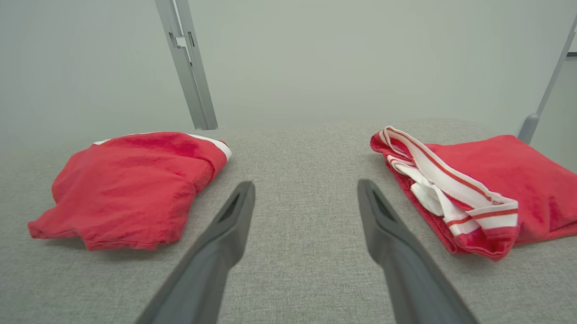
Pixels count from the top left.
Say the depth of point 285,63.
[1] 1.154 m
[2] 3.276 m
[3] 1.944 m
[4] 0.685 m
[4] 0.685 m
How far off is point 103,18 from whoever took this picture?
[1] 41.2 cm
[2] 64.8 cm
[2] 64.8 cm
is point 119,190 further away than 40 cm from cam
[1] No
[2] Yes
[1] No
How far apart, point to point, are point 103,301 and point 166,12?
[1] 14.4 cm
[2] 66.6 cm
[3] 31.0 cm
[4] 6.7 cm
[2] 66.6 cm
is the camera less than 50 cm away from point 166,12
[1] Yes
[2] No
[2] No
